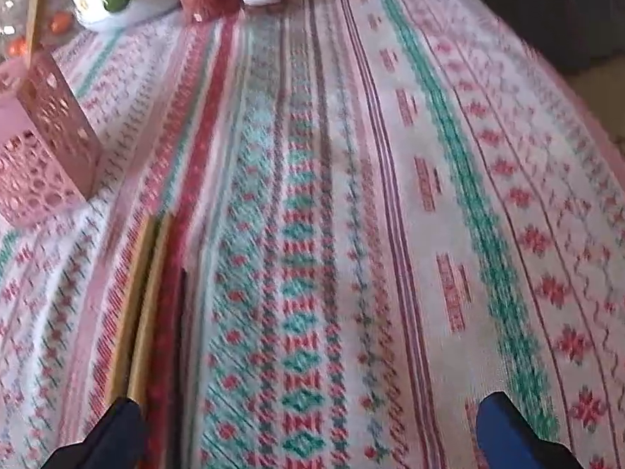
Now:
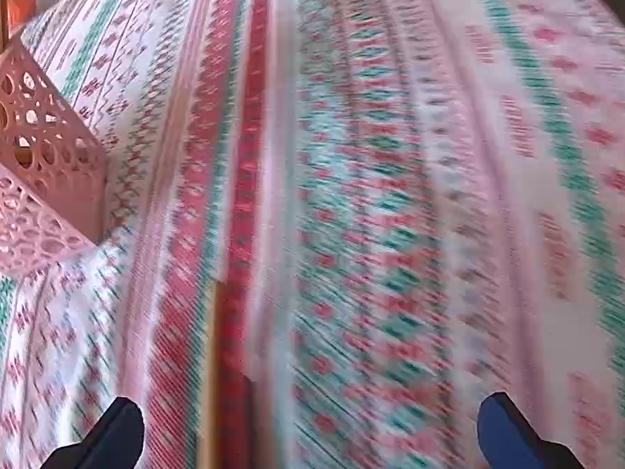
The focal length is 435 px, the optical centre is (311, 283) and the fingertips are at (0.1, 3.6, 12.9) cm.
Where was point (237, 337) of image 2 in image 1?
[180, 246]
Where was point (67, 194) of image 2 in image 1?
[70, 160]
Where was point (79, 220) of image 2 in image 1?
[76, 179]
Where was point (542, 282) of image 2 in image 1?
[414, 200]
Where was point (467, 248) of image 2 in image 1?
[354, 181]
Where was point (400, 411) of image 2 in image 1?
[294, 285]
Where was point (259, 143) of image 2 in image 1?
[211, 131]
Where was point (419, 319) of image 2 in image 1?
[313, 225]
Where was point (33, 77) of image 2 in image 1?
[55, 77]
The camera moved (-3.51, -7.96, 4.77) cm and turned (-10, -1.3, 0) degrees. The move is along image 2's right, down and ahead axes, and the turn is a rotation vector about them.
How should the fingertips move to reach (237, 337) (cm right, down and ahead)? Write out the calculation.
Match in image 1: (180, 246)
Lens distortion: small
Corrected for the turn = (180, 246) rotated by (10, 1.3, 0) degrees = (187, 168)
Disparity in y = 168 - 337 = -169 px
Pixels from centre = 168 - 283 = -115 px
Depth = (focal length * move down - pixels from centre * move ahead) / disparity = (435 * (-7.96) - (-115) * 4.77) / (-169) = (-3462.6 - (-548.55)) / (-169) = -2914.05 / (-169) = 17.2 cm
Right of the camera = (x - centre x) * depth / focal length = (237 - 311) * 17.2 / 435 = -2.9 cm
Down from the camera = (y - centre y) * depth / focal length = (337 - 283) * 17.2 / 435 = 2.1 cm
Offset = (right, down, depth) - fingertips = (-2.9, 2.1, 17.2) - (0.1, 3.6, 12.9) = (-3.0, -1.5, 4.3) cm
Is that point where the fingertips would close? no
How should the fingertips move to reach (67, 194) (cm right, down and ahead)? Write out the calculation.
Match in image 1: (70, 160)
Lens distortion: too large to triangulate
Depth ≈ 18.0 cm
Right of the camera ≈ -11.6 cm
Down from the camera ≈ -4.3 cm
Offset = (right, down, depth) - fingertips = (-11.6, -4.3, 18.0) - (0.1, 3.6, 12.9) = (-11.7, -7.9, 5.1) cm
Is that point where the fingertips would close? no
